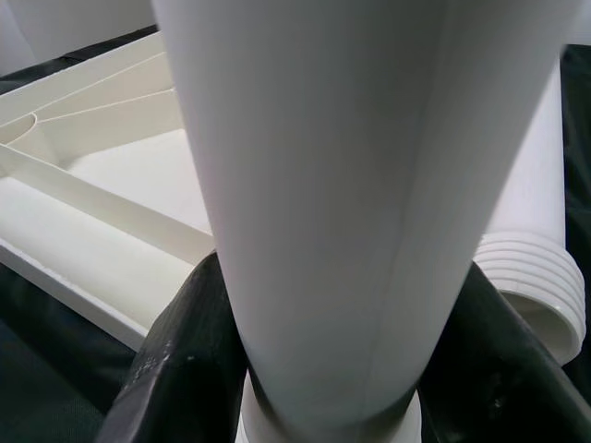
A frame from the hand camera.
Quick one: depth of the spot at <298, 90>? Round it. 5 centimeters
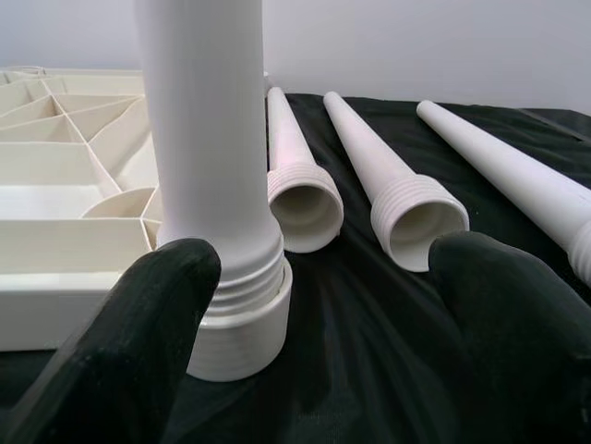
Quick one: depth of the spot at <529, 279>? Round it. 7 centimeters
